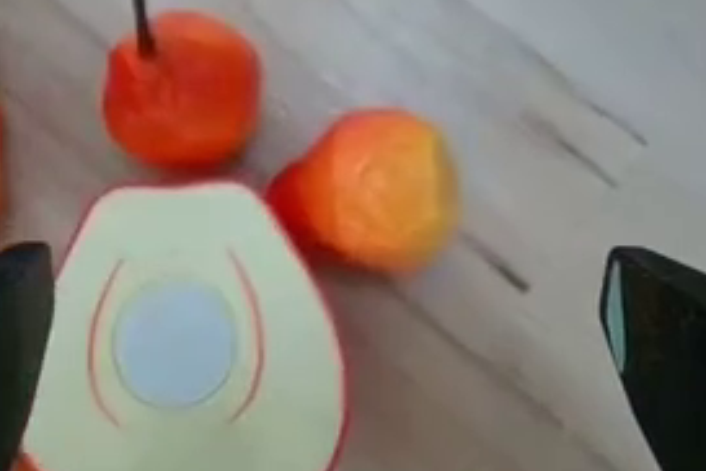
Would a line sliding down from the top of the photo reach the halved apple before the peach-coloured fruit at pixel (373, 187)?
no
Along the camera's left-right direction, which way would the peach-coloured fruit at pixel (373, 187) have to move to get closer to the halved apple: right or left?
left
If the peach-coloured fruit at pixel (373, 187) were shoved sideways into the halved apple, which side of the peach-coloured fruit at pixel (373, 187) would take the hit, right or left, as the camera sees it?
left
Which of the halved apple or the peach-coloured fruit at pixel (373, 187) survives longer if the picture is cropped downward from its top?
the halved apple
